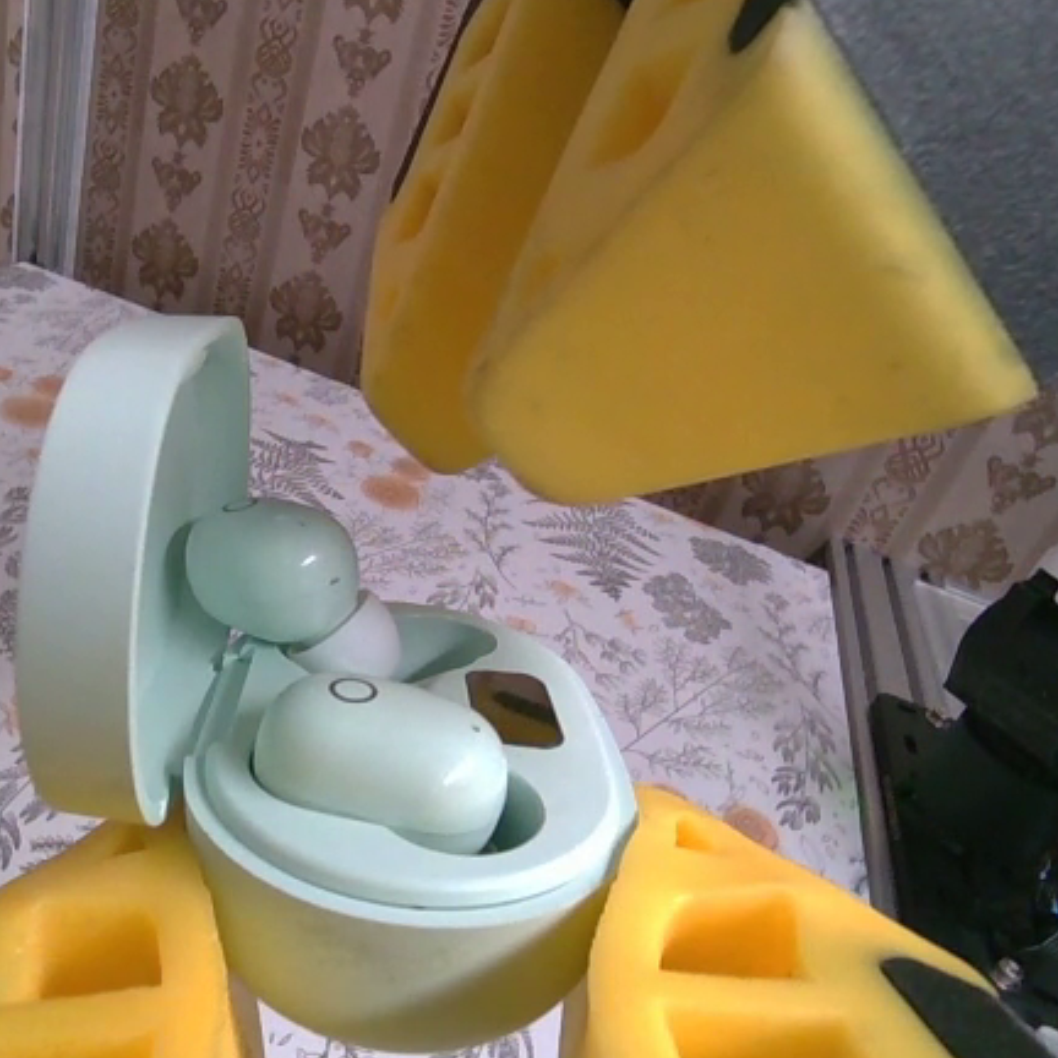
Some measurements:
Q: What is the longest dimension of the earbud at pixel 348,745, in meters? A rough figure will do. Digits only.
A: 0.02
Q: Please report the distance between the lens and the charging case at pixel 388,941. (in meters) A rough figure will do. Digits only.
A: 0.07
